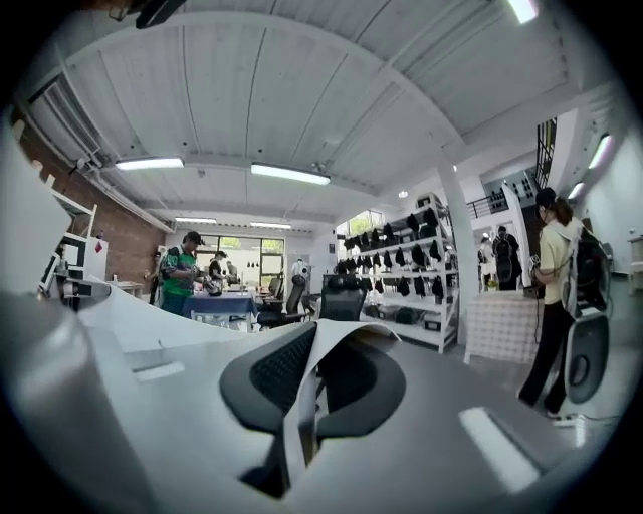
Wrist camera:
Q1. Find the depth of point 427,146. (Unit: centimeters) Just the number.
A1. 176.1

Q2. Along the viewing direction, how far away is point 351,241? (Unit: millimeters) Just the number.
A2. 3104

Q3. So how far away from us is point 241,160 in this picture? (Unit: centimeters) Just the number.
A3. 201.3

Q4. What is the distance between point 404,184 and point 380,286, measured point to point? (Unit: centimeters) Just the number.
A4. 188.6

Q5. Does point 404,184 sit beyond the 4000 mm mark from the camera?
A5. Nope.

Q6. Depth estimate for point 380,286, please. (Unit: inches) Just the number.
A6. 91.2

